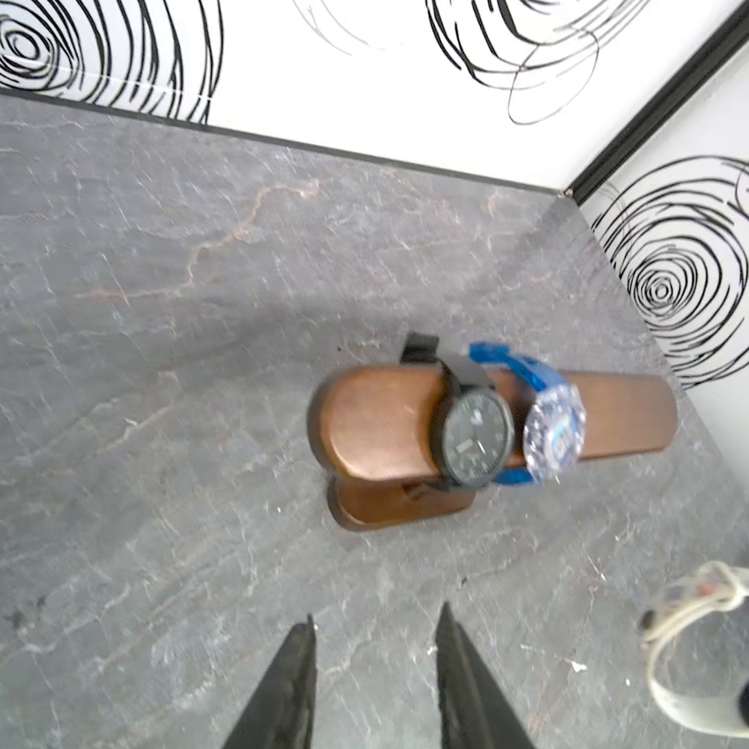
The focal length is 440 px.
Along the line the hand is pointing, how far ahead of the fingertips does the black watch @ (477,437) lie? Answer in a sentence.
The along-axis distance from the fingertips to the black watch @ (477,437) works out to 10 cm.
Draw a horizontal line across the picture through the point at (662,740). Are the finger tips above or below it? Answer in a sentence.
The finger tips appear above the point at (662,740) in the picture.
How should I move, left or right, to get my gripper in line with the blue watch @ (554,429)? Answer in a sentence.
For alignment with the blue watch @ (554,429), the direction of travel is right.
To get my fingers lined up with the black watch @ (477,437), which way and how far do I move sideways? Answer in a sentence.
The lateral move that lines the hand up with the black watch @ (477,437) is 4 cm right.
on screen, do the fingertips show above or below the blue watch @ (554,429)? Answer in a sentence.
In the picture, the fingertips are below the blue watch @ (554,429).
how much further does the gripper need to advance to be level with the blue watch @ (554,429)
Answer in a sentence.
Projected onto the approach axis, the distance from the fingertips to the blue watch @ (554,429) comes to 11 cm.
